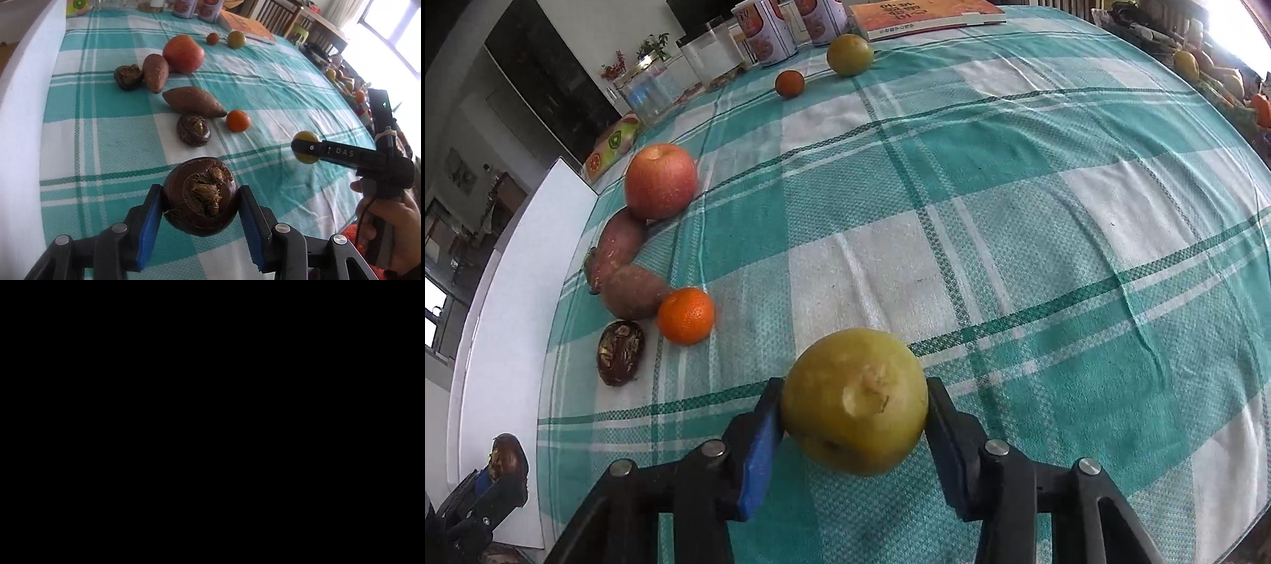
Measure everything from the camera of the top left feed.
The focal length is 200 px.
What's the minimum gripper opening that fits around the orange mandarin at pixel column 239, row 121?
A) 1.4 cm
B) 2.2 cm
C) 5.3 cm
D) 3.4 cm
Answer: D) 3.4 cm
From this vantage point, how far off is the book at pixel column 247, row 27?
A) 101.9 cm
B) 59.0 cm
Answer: B) 59.0 cm
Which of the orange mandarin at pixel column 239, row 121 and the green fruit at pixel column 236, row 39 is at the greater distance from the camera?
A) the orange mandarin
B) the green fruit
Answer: B) the green fruit
